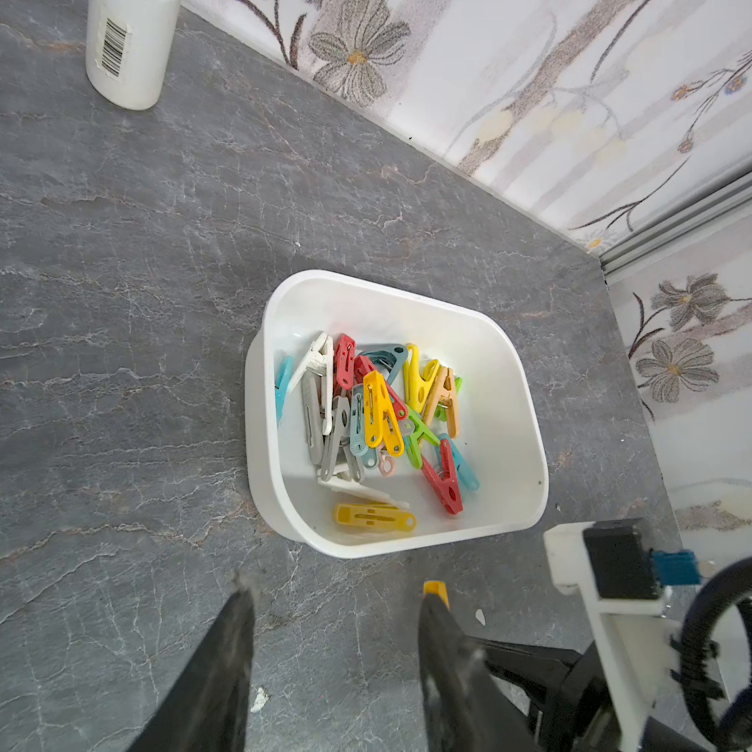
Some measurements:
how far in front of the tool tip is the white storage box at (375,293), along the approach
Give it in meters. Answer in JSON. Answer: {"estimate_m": 0.226}
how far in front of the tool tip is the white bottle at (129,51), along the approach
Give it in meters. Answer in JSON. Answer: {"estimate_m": 0.266}
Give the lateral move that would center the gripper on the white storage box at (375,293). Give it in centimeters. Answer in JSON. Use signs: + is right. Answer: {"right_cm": 3.0}
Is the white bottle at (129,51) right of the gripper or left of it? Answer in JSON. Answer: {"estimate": "left"}
